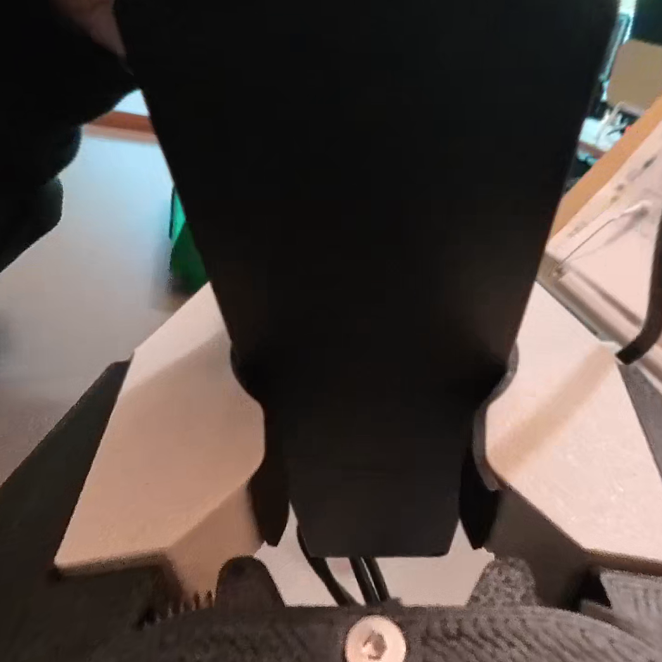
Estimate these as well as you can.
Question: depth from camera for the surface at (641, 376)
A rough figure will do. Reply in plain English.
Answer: Depth: 8 cm.

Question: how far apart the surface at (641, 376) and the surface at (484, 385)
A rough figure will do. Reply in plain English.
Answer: My estimate is 3 cm.

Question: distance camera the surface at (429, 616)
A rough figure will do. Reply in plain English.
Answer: About 5 cm from the camera.

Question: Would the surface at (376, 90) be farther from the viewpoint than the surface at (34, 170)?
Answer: nope

